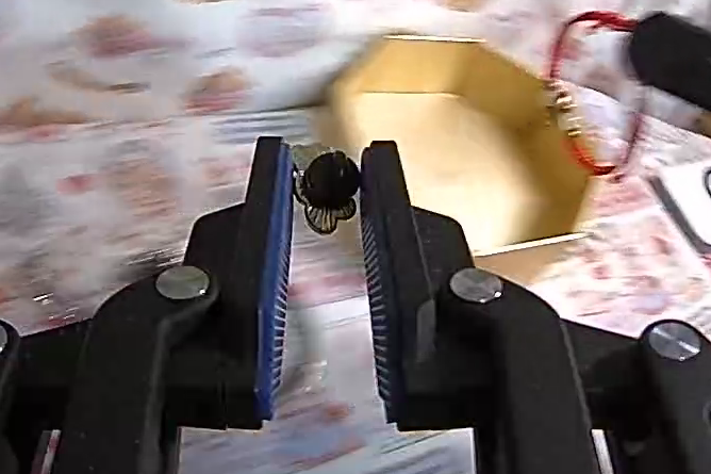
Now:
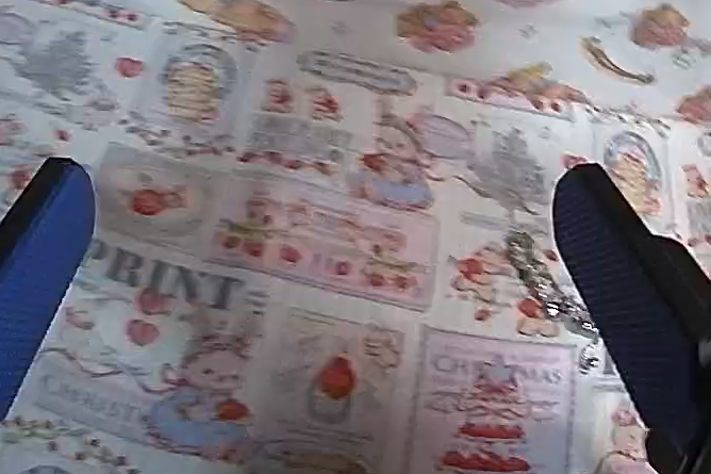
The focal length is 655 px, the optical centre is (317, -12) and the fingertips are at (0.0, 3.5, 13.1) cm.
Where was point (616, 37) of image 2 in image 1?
[78, 56]
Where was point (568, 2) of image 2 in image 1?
[15, 35]
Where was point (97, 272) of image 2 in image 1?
out of view
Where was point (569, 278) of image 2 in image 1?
[80, 291]
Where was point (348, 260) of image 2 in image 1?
out of view
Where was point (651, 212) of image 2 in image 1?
[165, 211]
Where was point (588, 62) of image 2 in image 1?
[64, 85]
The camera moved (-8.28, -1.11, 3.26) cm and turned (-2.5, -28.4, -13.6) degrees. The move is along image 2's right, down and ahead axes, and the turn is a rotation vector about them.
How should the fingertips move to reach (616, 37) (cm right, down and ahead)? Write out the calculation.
In image 1: (78, 56)
Lens distortion: too large to triangulate
Depth ≈ 23.0 cm
Right of the camera ≈ 11.4 cm
Down from the camera ≈ 1.9 cm
From the fingertips = (right, down, depth) − fingertips = (11.4, 1.9, 23.0) − (0.0, 3.5, 13.1) = (11.4, -1.6, 9.9) cm
Between the fingers? no
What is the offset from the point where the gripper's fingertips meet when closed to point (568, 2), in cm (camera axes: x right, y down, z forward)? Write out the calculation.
In image 1: (15, 35)
Lens distortion: too large to triangulate
Depth ≈ 22.1 cm
Right of the camera ≈ 9.0 cm
Down from the camera ≈ 0.5 cm
From the fingertips = (right, down, depth) − fingertips = (9.0, 0.5, 22.1) − (0.0, 3.5, 13.1) = (9.0, -3.0, 9.0) cm
Between the fingers? no
